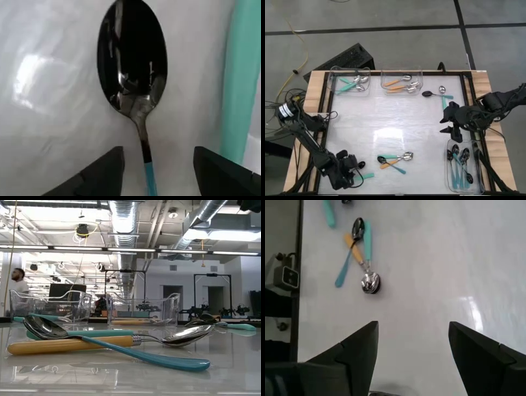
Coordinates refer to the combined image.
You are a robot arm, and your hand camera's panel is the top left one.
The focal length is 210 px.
To aim the TCP right at the black-bowled teal spoon at 133,62, is that up or down in the image?
Answer: Up
The black-bowled teal spoon at 133,62 is how far from the camera? Use millimeters. No need to be exact.
Answer: 100 mm
Verify: TCP axis passes within 32 mm of the teal handle at 243,72. (Y/N)
Answer: N
